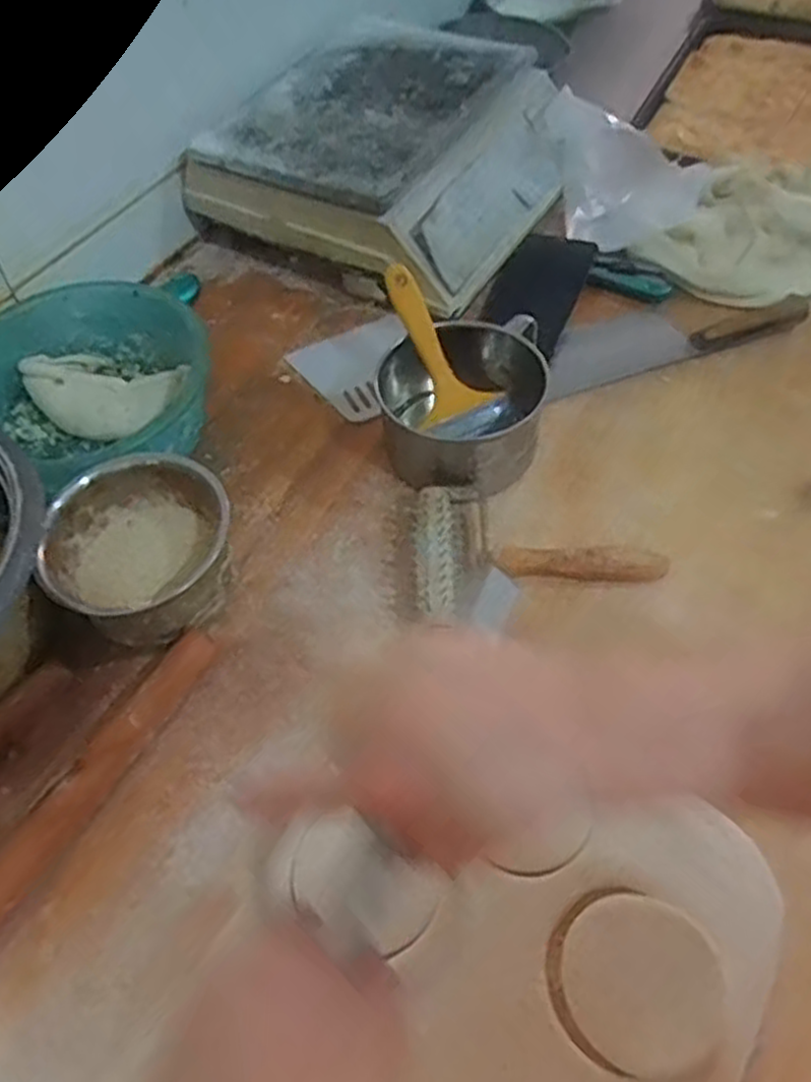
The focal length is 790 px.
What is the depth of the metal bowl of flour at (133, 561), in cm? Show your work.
Edge pixels: (133, 454), (133, 647)
True size ≈ 14.7 cm
Size in the image = 647 - 454 = 193 px
Depth = focal length * true size / size in the image = 790 * 14.7 / 193 = 60.2 cm
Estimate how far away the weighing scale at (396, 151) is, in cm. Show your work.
Edge pixels: (182, 168), (559, 168)
True size ≈ 41.5 cm
Size in the image = 559 - 182 = 377 px
Depth = focal length * true size / size in the image = 790 * 41.5 / 377 = 87.0 cm
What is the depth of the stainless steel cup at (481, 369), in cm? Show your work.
Edge pixels: (484, 322), (484, 496)
True size ≈ 15.0 cm
Size in the image = 496 - 322 = 174 px
Depth = focal length * true size / size in the image = 790 * 15.0 / 174 = 68.1 cm
